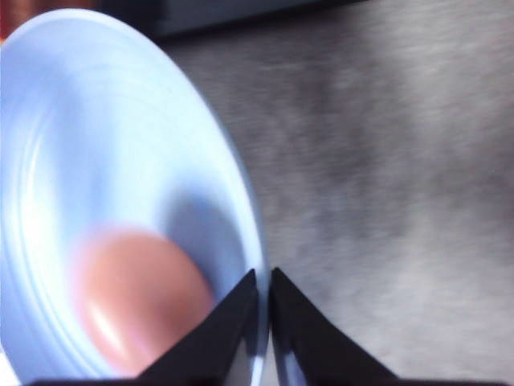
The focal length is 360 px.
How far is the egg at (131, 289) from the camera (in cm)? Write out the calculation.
True size ≈ 5.1 cm
Edges: (84, 328), (181, 249)
Apparent size = √((181 − 84)² + (328 − 249)²) = 125 px
Depth = focal length × true size / apparent size = 360 × 5.1 / 125 = 14.7 cm
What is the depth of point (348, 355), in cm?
7.2
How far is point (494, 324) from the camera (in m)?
0.14
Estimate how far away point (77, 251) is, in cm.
18.9
